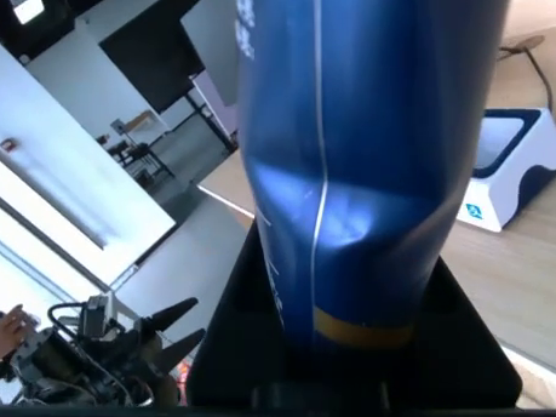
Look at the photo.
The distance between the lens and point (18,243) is 10.7 ft.
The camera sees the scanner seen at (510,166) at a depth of 1.2 ft.
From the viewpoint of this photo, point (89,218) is 11.7 ft away.
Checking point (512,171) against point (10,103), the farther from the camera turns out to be point (10,103).
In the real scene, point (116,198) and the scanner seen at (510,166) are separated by 12.2 ft, point to point.
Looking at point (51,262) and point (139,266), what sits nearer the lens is point (51,262).
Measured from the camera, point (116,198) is 12.1 ft away.
